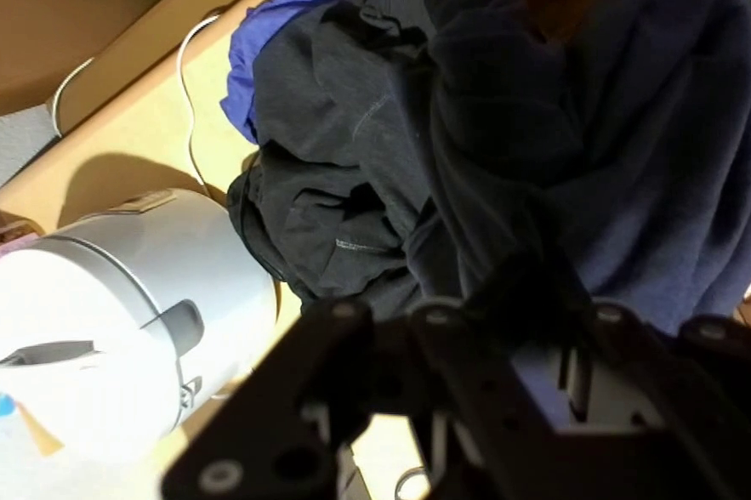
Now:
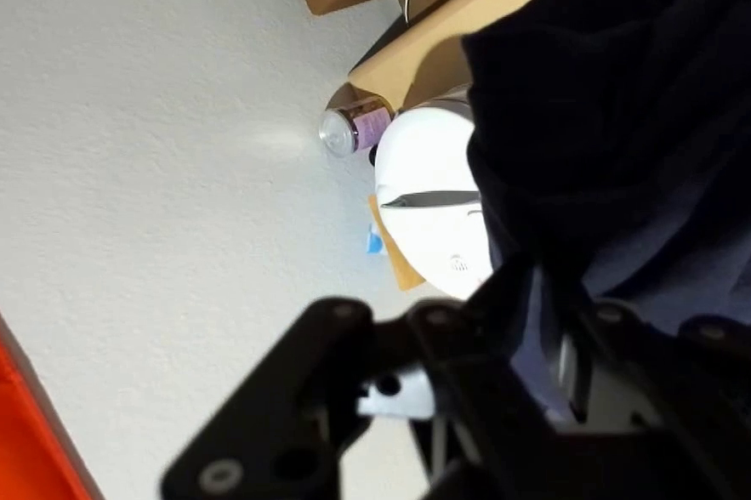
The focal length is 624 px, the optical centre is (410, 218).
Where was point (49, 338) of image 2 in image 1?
out of view
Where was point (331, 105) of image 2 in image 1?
out of view
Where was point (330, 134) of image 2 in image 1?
out of view
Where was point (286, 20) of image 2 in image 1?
out of view
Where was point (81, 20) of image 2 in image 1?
out of view
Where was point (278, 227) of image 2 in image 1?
out of view
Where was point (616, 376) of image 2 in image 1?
on the gripper
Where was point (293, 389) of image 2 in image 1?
on the gripper
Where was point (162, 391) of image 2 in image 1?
out of view
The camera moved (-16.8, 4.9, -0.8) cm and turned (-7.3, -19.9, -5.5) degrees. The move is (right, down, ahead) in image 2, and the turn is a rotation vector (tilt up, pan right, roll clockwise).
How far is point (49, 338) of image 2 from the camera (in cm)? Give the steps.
In image 1: out of view, so can't triangulate
Depth ≈ 80.5 cm
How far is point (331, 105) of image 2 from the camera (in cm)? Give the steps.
In image 1: out of view, so can't triangulate
Depth ≈ 115.0 cm
